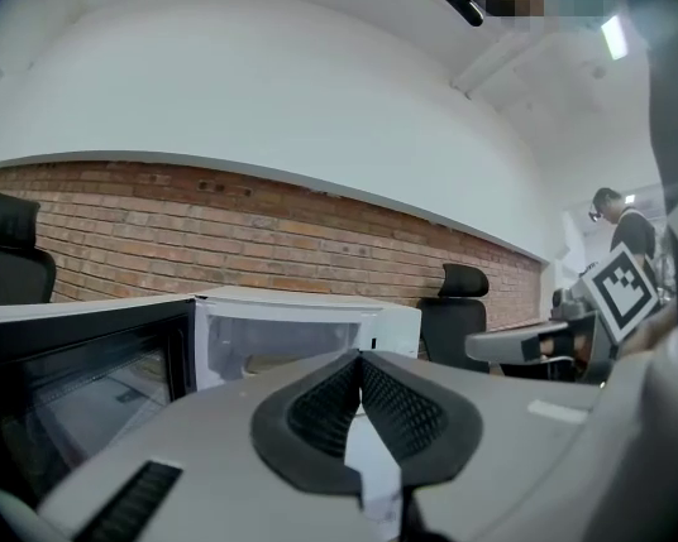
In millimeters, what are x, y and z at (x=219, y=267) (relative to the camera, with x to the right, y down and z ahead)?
(-461, -9, 678)

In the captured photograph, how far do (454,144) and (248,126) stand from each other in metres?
1.175

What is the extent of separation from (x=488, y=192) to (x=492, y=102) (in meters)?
1.403

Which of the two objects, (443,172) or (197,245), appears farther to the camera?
(443,172)

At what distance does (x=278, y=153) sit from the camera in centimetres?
60.6

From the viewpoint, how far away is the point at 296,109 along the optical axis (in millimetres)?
613

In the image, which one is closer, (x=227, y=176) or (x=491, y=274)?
(x=227, y=176)

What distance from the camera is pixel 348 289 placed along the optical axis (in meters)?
0.835

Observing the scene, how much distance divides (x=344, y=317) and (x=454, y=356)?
0.830m

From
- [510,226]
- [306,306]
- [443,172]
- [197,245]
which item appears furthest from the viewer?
[510,226]

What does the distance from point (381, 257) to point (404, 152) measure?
533 mm

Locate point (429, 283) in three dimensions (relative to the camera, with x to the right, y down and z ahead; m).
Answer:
(0.498, 0.075, 0.985)

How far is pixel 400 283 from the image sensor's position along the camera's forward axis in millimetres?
923

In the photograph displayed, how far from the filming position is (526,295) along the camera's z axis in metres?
1.437

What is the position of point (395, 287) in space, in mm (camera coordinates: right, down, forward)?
(276, 83, 911)

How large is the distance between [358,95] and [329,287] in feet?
3.118

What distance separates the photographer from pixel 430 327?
0.822m

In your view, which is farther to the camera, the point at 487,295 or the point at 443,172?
the point at 487,295

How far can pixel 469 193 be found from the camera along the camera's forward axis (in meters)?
0.948

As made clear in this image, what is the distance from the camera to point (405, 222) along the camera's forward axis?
37.26 inches

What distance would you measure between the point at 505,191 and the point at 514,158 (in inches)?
26.55

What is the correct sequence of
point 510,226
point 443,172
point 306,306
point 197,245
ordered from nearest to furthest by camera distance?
point 306,306 → point 197,245 → point 443,172 → point 510,226

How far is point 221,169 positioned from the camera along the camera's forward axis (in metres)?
0.627
